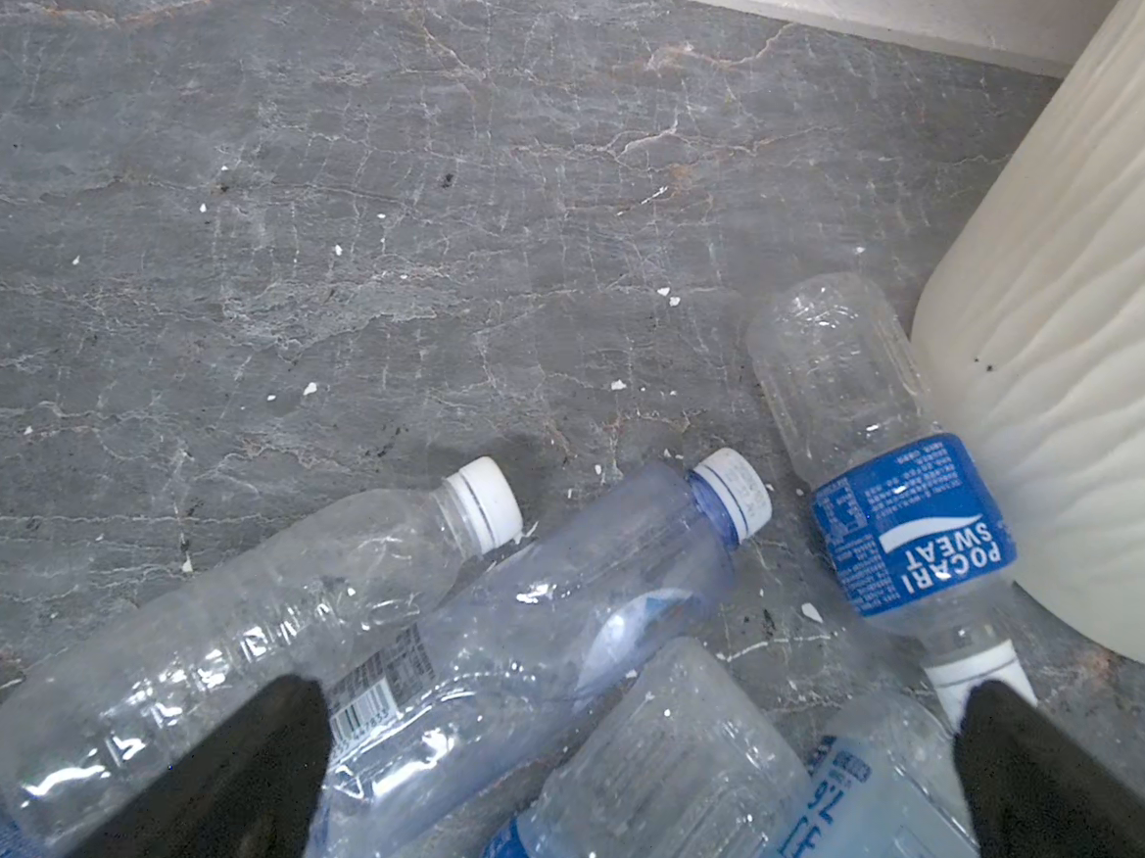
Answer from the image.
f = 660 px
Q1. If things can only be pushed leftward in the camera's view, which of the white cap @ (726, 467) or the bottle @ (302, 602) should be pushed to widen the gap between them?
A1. The bottle

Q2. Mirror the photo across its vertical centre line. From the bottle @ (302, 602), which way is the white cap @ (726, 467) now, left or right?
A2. Left

